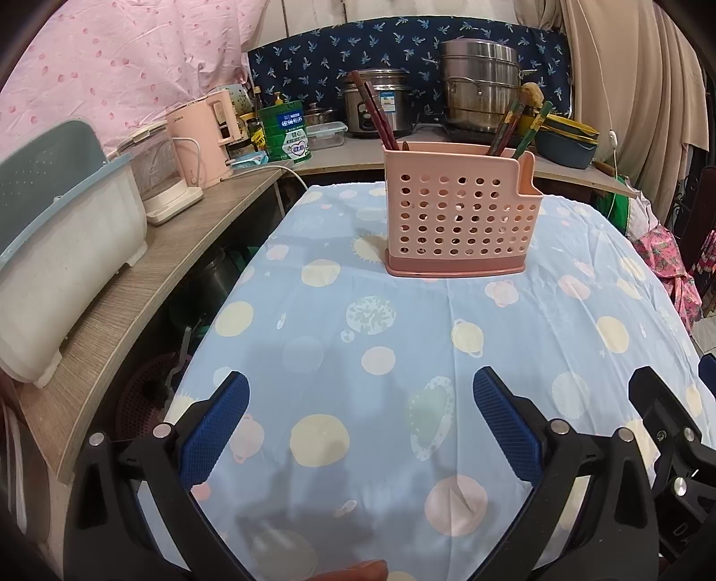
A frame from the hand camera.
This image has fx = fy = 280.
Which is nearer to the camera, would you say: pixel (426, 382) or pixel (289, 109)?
That's pixel (426, 382).
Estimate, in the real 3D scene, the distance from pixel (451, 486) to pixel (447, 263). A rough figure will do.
Approximately 23 centimetres.
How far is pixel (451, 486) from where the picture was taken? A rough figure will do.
About 15 centimetres from the camera.
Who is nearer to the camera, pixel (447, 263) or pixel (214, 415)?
Looks like pixel (214, 415).
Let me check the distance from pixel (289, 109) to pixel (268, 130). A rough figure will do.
Just about 8 centimetres.
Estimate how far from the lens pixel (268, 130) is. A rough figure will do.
Looks like 63 centimetres.
